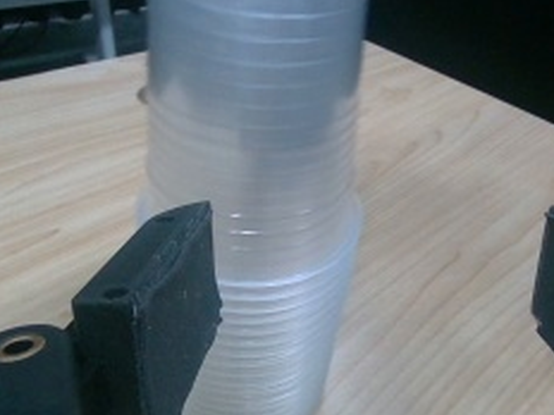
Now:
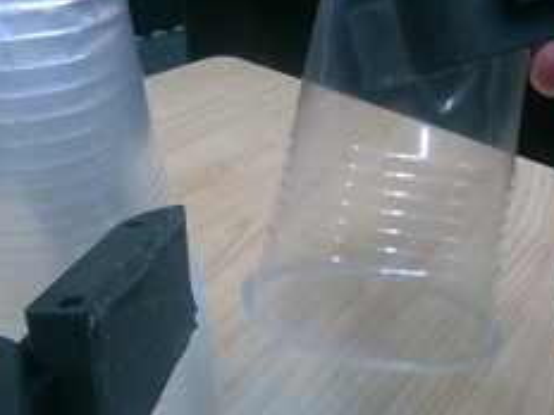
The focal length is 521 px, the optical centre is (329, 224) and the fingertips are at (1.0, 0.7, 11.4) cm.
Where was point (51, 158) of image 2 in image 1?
[271, 82]
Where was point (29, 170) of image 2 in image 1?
[249, 89]
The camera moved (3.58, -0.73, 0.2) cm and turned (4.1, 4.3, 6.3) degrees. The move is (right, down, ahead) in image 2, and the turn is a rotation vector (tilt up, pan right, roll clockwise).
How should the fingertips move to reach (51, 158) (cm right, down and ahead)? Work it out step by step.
Same point in image 1: (271, 82)
Lens distortion: small
Without the rotation = (271, 82) rotated by (-4.1, -4.3, -6.3) degrees = (219, 129)
Shift in x = 219 - 51 = 168 px
Pixels from centre = 219 - 329 = -110 px
Depth = (focal length * move right - pixels from centre * move ahead) / shift = (521 * 3.58 - (-110) * 0.2) / 168 = (1865.18 - (-22)) / 168 = 1887.18 / 168 = 11.2 cm
Right of the camera = (x - centre x) * depth / focal length = (51 - 329) * 11.2 / 521 = -6.0 cm
Down from the camera = (y - centre y) * depth / focal length = (158 - 224) * 11.2 / 521 = -1.4 cm
From the fingertips = (right, down, depth) - fingertips = (-6.0, -1.4, 11.2) - (1.0, 0.7, 11.4) = (-7.0, -2.1, -0.2) cm
If I closed now, would that point be between the fingertips? no
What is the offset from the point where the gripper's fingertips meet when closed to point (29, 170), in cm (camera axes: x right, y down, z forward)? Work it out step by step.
Same point in image 1: (249, 89)
Lens distortion: small
Without the rotation = (249, 89) rotated by (-4.1, -4.3, -6.3) degrees = (198, 138)
Shift in x = 198 - 29 = 169 px
Pixels from centre = 198 - 329 = -131 px
Depth = (focal length * move right - pixels from centre * move ahead) / shift = (521 * 3.58 - (-131) * 0.2) / 169 = (1865.18 - (-26.2)) / 169 = 1891.38 / 169 = 11.2 cm
Right of the camera = (x - centre x) * depth / focal length = (29 - 329) * 11.2 / 521 = -6.4 cm
Down from the camera = (y - centre y) * depth / focal length = (170 - 224) * 11.2 / 521 = -1.2 cm
From the fingertips = (right, down, depth) - fingertips = (-6.4, -1.2, 11.2) - (1.0, 0.7, 11.4) = (-7.4, -1.9, -0.2) cm
If I closed now, would that point be between the fingertips? no
